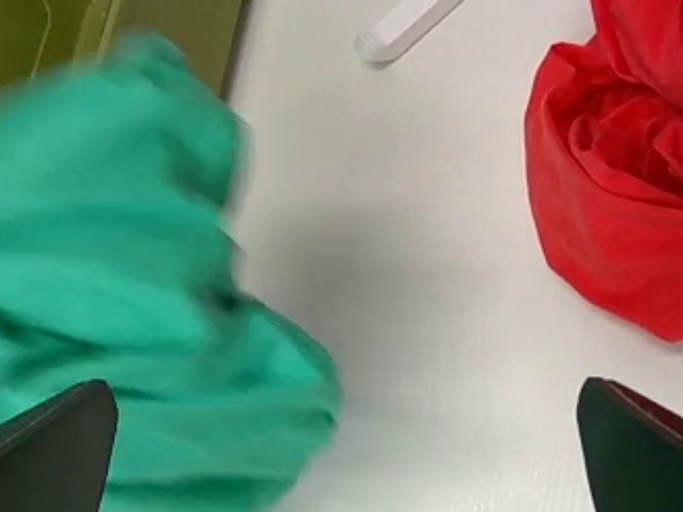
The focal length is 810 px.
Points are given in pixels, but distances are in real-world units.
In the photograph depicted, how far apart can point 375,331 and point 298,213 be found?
14.2 cm

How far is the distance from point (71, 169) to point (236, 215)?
418 mm

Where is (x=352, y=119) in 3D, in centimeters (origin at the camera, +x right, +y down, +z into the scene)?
(1.0, -11.7, 70.8)

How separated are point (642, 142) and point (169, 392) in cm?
32.8

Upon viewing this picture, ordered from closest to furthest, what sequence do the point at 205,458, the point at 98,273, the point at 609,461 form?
the point at 609,461, the point at 98,273, the point at 205,458

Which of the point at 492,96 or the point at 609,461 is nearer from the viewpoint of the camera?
the point at 609,461

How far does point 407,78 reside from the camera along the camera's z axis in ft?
2.276

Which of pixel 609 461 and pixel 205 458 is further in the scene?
pixel 205 458

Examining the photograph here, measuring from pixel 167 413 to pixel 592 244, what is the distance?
275mm

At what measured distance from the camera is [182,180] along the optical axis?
0.344m

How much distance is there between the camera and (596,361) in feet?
1.699

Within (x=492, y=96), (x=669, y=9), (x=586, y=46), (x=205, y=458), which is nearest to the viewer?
(x=205, y=458)

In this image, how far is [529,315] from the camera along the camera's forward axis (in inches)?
21.81

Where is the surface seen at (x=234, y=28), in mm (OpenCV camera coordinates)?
(-105, -223, 813)

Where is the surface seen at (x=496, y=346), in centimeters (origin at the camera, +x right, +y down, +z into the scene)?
(10.7, 6.3, 55.8)

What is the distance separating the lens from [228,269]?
1.164 ft

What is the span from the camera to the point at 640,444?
0.390 feet

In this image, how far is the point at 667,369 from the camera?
49.3 centimetres

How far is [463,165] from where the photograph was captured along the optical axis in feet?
2.068

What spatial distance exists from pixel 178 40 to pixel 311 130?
5.52 inches

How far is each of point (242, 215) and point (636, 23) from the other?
14.94 inches

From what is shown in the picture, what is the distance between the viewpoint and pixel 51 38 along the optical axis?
0.922 meters

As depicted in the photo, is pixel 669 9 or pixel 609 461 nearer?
pixel 609 461
